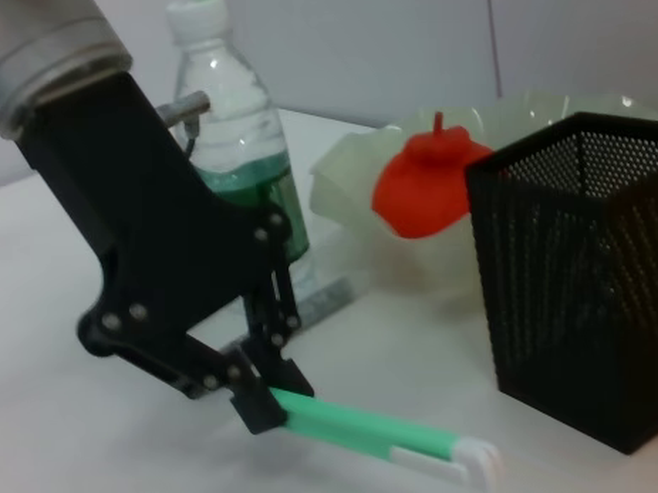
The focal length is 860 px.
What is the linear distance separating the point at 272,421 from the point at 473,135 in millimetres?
323

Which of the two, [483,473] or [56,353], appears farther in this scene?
[56,353]

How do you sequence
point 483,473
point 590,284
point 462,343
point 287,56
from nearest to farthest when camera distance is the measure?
point 483,473 → point 590,284 → point 462,343 → point 287,56

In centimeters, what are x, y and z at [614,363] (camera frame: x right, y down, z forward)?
(10.6, 4.3, 32.0)

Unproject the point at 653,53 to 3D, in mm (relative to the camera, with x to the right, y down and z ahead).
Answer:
(200, -119, 534)

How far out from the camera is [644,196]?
11.79 inches

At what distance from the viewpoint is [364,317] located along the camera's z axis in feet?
1.554

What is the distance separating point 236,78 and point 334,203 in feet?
0.337

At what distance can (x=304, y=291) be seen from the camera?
0.505 meters

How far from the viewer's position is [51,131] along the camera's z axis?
28.7 cm

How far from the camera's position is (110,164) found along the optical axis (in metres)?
0.293

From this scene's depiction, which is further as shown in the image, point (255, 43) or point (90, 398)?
point (255, 43)

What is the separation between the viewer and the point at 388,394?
0.405 m

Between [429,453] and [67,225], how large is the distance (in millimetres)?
505

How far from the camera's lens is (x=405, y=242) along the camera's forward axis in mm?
436

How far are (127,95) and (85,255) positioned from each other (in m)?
0.372

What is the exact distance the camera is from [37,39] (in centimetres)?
28.1

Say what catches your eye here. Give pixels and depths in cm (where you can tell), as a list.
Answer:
- black mesh pen holder (601, 272)
- orange (431, 179): 49.7 cm
- green art knife (367, 431): 30.4 cm
- fruit plate (346, 172): 55.6 cm
- bottle (232, 115): 45.3 cm
